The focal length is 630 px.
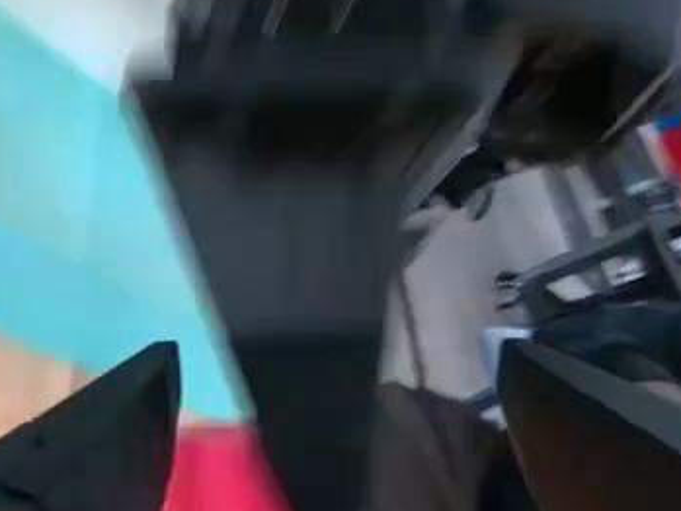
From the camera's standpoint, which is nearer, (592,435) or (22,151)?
(592,435)

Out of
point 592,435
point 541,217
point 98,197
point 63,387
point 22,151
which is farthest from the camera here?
point 541,217

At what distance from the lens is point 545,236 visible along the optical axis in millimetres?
3666

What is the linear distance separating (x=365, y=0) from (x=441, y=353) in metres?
2.330

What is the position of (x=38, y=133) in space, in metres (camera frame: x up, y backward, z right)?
(0.058, -0.286, -0.143)

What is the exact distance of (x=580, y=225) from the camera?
3.629 m

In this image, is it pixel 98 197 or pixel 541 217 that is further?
pixel 541 217

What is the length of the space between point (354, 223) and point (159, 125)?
35 millimetres

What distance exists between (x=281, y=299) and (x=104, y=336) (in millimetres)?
151

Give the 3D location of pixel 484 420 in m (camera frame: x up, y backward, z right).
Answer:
(-0.233, -0.916, 0.200)

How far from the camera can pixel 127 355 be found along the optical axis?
0.243 metres

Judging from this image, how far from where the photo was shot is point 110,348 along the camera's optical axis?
9.36 inches

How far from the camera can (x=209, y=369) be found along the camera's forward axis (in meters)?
0.251

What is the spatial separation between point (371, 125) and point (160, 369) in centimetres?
4.9

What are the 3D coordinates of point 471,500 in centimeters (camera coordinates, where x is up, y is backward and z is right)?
(-31.3, -82.7, 16.4)

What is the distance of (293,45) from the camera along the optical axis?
94mm

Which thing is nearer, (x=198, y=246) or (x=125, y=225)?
(x=198, y=246)

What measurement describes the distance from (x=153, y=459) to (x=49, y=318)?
152mm

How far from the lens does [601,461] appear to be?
0.081 metres

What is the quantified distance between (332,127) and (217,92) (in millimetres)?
19

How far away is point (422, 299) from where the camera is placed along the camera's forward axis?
95.59 inches

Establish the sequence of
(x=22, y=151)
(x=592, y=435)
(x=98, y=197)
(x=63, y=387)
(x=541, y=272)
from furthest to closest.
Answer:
(x=541, y=272) > (x=98, y=197) > (x=22, y=151) > (x=63, y=387) > (x=592, y=435)

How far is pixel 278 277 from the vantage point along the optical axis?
0.100m
